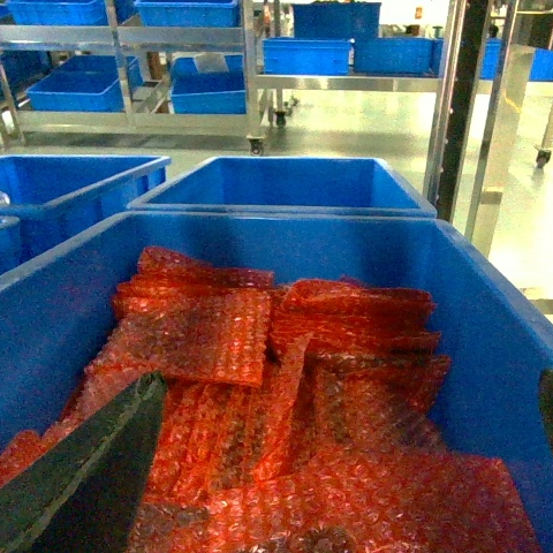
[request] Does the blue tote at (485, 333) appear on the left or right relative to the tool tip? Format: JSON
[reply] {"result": "right"}
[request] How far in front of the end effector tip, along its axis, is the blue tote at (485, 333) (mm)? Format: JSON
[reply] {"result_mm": 179}
